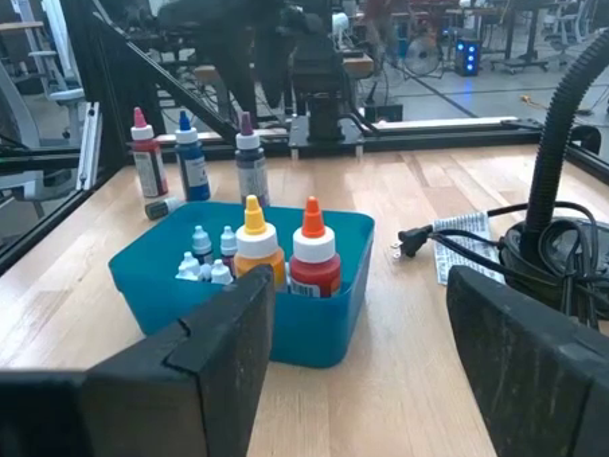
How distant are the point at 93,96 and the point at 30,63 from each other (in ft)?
14.370

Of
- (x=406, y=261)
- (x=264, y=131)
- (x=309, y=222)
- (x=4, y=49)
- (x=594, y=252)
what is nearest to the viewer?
(x=309, y=222)

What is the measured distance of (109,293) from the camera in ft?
1.347

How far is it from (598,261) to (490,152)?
40.6cm

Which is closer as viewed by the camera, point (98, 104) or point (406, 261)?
point (406, 261)

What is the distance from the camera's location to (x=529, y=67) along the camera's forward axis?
158.97 inches

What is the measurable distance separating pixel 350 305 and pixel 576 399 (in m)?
0.226

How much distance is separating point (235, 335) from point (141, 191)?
0.578m

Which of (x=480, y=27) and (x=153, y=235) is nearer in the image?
(x=153, y=235)

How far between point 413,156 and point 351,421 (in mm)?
521

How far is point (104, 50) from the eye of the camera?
2.245 feet

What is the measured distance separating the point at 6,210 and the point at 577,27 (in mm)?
4383

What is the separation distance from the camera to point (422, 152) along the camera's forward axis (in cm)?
71.7

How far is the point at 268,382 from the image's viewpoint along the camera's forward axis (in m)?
0.299

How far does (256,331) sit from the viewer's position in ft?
0.288

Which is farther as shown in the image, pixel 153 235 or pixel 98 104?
pixel 98 104

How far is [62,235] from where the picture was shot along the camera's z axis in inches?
20.84

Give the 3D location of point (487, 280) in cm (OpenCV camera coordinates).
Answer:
(4.0, 1.1, 9.3)

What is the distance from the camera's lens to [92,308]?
390mm

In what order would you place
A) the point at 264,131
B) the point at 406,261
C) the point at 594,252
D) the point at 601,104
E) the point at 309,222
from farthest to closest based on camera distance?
the point at 601,104
the point at 264,131
the point at 406,261
the point at 594,252
the point at 309,222

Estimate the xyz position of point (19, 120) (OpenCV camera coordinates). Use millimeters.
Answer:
(-808, -307, 1263)

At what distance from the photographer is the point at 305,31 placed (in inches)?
18.66

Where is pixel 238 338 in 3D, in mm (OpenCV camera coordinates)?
(-11, 19, 76)
